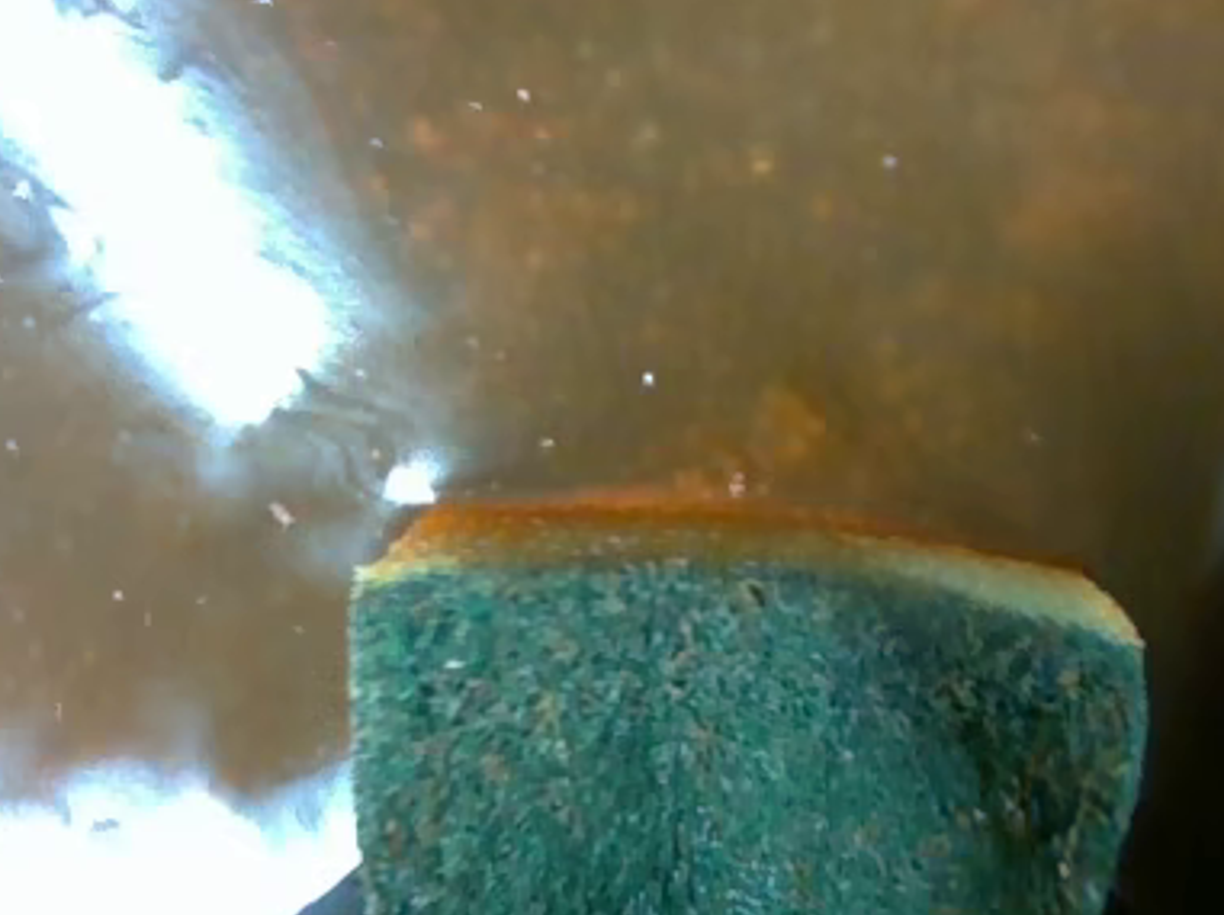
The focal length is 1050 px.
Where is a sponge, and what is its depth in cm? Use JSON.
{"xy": [740, 801], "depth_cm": 6.7}
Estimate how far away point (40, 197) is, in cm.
8.9
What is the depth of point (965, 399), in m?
0.094
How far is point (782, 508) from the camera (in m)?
0.095
